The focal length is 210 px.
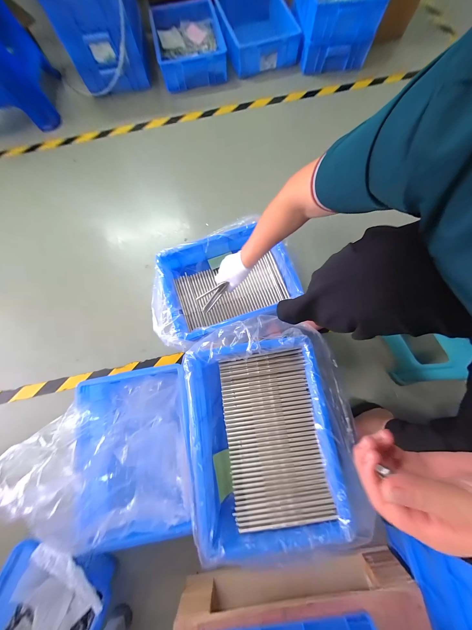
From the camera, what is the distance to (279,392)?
519 mm

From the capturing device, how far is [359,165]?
26.4 centimetres

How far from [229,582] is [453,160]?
912 millimetres

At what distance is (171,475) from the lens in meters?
0.577

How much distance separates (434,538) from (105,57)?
1.894 metres

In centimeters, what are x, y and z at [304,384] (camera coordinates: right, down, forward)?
(17.0, 17.4, 51.8)

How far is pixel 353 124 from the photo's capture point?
1.059m

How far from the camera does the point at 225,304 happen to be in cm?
71.5

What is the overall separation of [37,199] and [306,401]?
151.0 centimetres

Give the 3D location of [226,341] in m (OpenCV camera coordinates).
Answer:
(-0.023, 0.067, 0.517)

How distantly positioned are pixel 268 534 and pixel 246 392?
0.910 ft

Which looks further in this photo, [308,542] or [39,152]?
[39,152]

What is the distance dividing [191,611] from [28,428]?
2.629ft

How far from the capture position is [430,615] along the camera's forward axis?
444 millimetres

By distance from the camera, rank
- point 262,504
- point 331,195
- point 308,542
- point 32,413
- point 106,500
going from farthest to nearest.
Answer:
point 32,413, point 106,500, point 262,504, point 308,542, point 331,195

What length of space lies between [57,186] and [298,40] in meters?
1.243

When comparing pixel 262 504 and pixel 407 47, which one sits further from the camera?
pixel 407 47

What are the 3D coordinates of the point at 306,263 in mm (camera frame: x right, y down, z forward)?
(199, -146, 590)

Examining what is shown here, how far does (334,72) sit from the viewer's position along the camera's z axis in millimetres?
920

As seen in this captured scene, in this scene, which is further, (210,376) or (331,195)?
(210,376)

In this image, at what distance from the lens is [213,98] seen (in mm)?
1028

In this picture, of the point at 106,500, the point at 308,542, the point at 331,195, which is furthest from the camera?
the point at 106,500

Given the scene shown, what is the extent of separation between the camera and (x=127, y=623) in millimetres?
532
